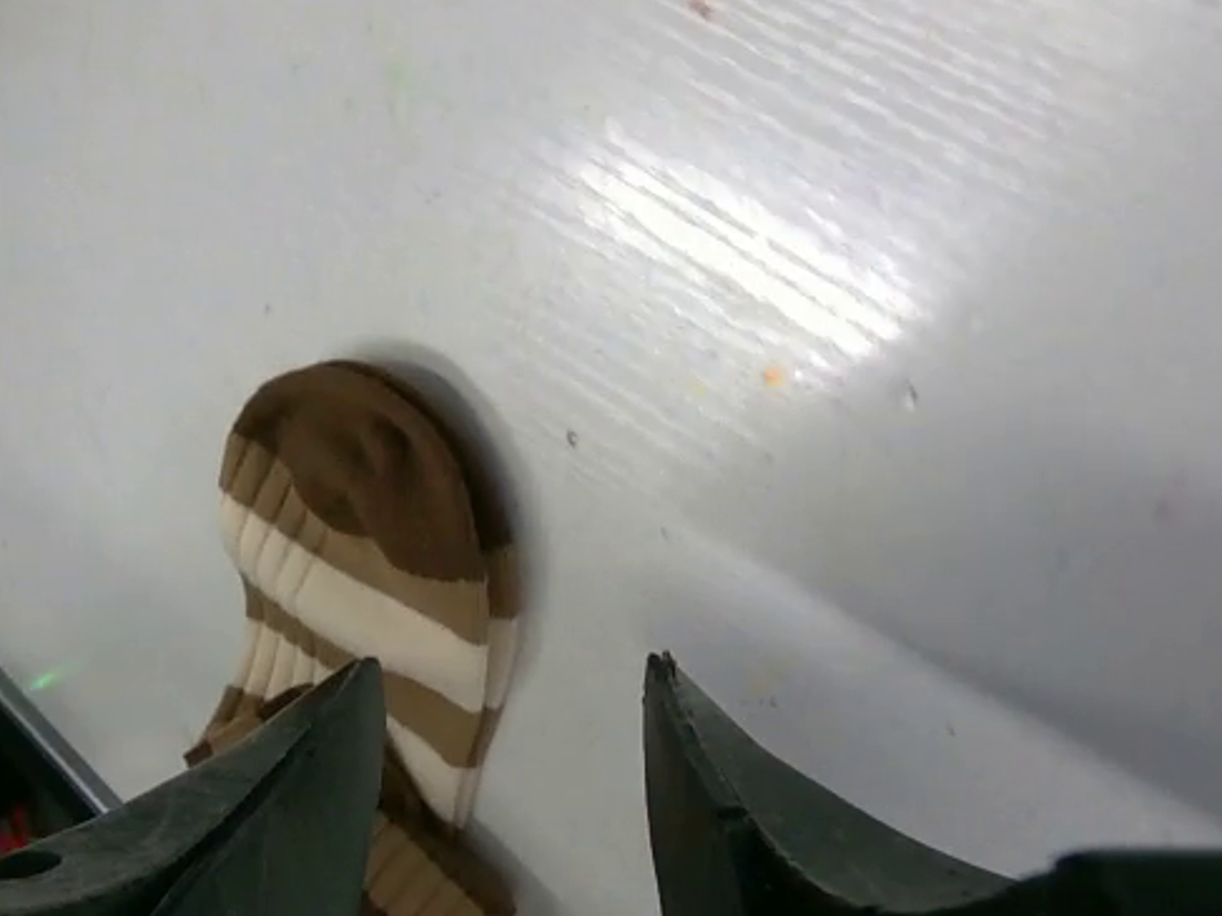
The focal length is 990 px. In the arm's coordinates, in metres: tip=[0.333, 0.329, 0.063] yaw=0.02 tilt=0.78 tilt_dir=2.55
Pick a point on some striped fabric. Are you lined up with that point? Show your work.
Striped fabric: pixel (360, 515)
Going straight down, the gripper lands at: (679, 573)
Offset right in the picture ≈ -0.073 m
Offset up in the picture ≈ -0.004 m
Picture right, in the arm's axes = (cos(yaw), sin(yaw)) = (cos(0.02), sin(0.02)) = (1.000, 0.020)
Picture up, in the arm's axes = (-sin(yaw), cos(yaw)) = (-0.020, 1.000)
Move = offset right × picture right + offset up × picture up = -0.073 × (1.000, 0.020) + (-0.004) × (-0.020, 1.000) = (-0.073, -0.005) m
Target = tip + move = (0.333, 0.329) + (-0.073, -0.005) = (0.260, 0.324) m
Length of the move = √((-0.073)² + (-0.005)²) = 0.073 m
Lined up (within 0.02 m)? 0.073 ≥ 0.02, so no
